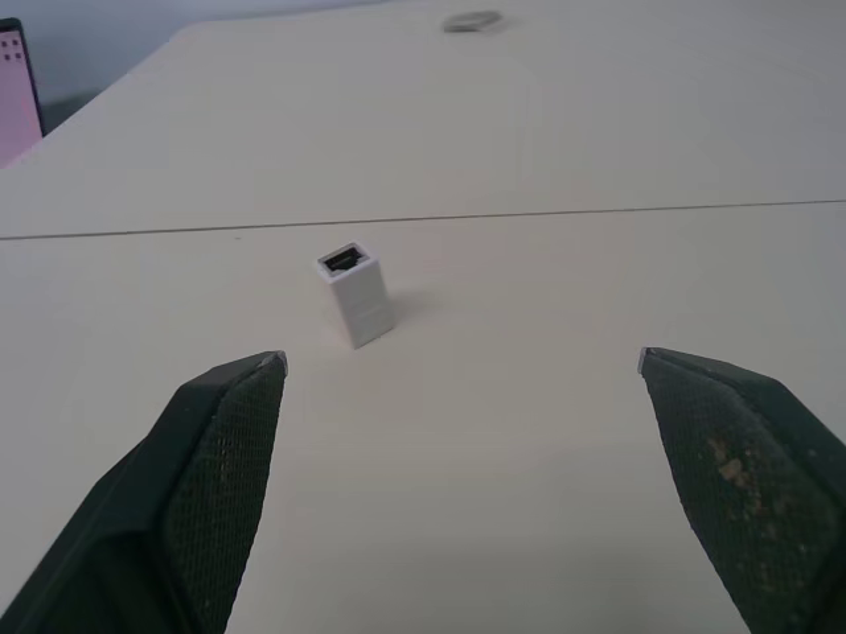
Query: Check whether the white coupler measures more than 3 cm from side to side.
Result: No.
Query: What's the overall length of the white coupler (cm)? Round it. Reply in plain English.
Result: Around 4 cm long.
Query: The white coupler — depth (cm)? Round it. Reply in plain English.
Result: That's 19 cm.
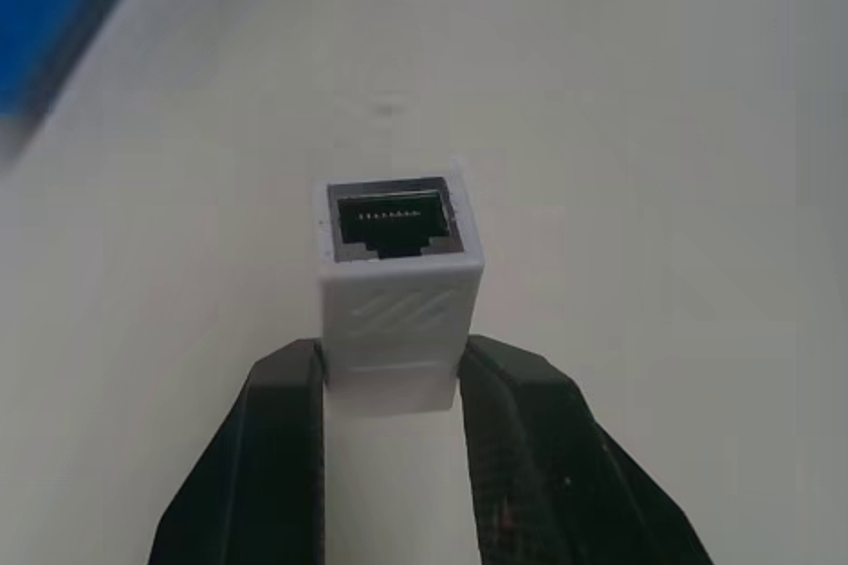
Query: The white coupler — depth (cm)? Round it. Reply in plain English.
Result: That's 8 cm.
